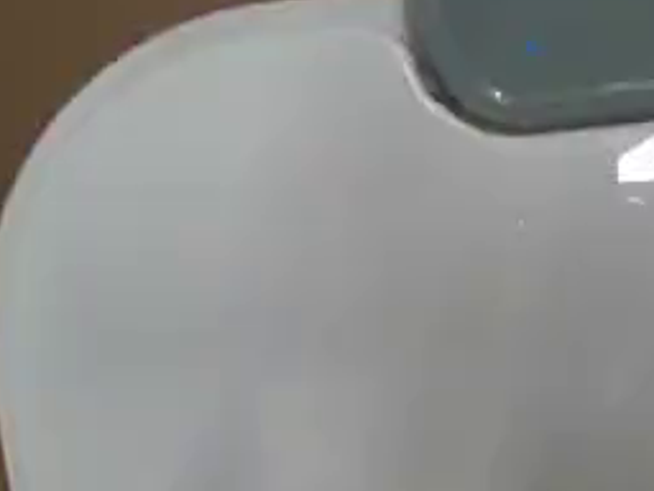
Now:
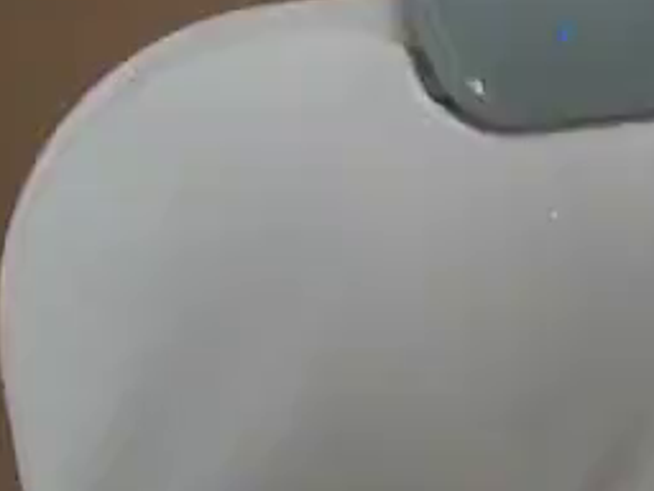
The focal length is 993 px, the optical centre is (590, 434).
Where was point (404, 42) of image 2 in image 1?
moved
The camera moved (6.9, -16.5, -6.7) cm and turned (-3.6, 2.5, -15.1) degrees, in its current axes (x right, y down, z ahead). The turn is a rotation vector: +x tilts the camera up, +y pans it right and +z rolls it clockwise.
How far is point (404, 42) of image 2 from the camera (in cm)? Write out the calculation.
Match in image 1: it moved, so can't triangulate
Estimated depth ≈ 16.1 cm
